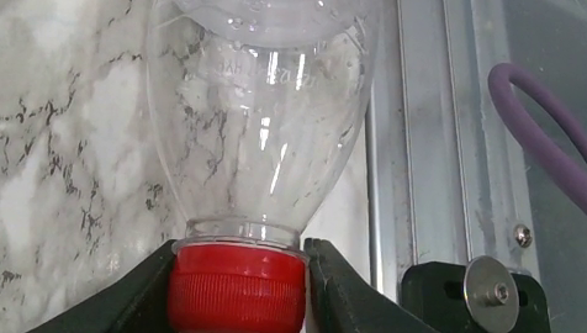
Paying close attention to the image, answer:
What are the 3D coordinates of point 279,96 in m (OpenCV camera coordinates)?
(-0.003, -0.016, 0.124)

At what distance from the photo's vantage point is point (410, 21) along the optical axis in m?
0.242

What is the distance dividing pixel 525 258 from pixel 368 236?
83 mm

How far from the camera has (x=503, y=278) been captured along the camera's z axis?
0.676ft

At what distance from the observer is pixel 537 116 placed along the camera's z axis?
269 mm

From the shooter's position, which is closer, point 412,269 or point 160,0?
point 160,0

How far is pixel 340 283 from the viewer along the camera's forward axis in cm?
10.7

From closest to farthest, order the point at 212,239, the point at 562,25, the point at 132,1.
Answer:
the point at 212,239 → the point at 132,1 → the point at 562,25

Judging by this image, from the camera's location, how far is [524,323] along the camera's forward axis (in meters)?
0.207

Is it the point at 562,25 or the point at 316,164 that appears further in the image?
the point at 562,25

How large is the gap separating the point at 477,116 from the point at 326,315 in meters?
0.175

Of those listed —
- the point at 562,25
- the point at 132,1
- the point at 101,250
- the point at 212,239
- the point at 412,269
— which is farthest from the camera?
the point at 562,25

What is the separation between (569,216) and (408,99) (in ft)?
0.334

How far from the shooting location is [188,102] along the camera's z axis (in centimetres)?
12.4

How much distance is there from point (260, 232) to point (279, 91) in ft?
0.107

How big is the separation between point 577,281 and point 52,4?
0.790ft

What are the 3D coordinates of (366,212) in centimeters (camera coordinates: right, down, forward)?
(2.6, 1.7, 19.6)

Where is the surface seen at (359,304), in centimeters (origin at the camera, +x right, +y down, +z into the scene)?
(1.2, 2.5, 9.6)

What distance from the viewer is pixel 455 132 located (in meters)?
0.235

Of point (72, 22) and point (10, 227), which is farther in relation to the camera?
point (72, 22)

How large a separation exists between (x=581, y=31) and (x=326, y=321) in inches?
11.60

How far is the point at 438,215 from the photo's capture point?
214 mm

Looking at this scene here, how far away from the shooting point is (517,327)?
204 millimetres
